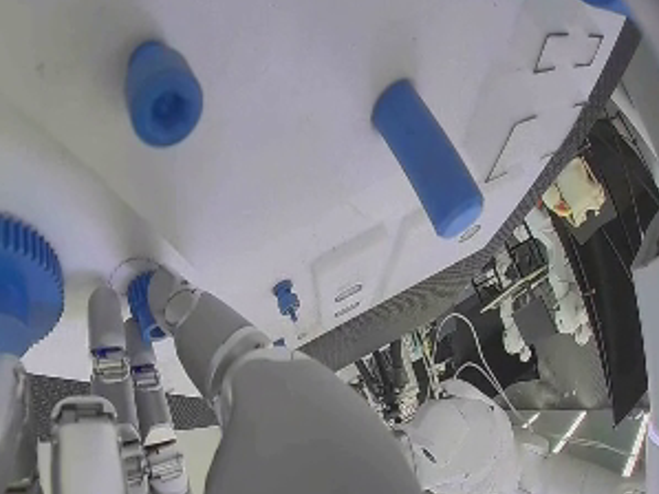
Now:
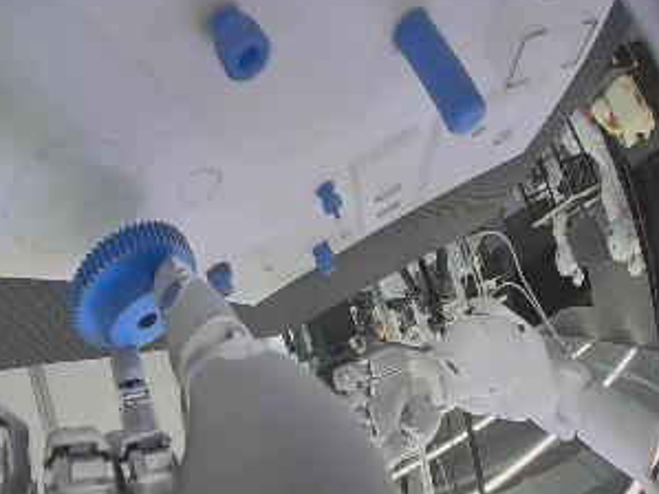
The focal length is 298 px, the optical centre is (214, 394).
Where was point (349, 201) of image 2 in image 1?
[307, 301]
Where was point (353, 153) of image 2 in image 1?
[313, 250]
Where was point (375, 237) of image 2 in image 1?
[332, 334]
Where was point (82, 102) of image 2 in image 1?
out of view
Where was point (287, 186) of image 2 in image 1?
[236, 283]
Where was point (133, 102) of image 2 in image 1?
[35, 171]
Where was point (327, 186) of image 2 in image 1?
[284, 285]
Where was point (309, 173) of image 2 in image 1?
[263, 270]
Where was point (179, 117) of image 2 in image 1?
[98, 195]
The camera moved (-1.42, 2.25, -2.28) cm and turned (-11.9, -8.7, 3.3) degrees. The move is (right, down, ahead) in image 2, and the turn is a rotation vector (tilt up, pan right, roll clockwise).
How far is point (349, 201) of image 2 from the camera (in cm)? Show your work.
Match in image 1: (307, 301)
Lens distortion: too large to triangulate
Depth ≈ 20.9 cm
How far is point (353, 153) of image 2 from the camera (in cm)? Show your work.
Match in image 1: (313, 250)
Lens distortion: too large to triangulate
Depth ≈ 15.0 cm
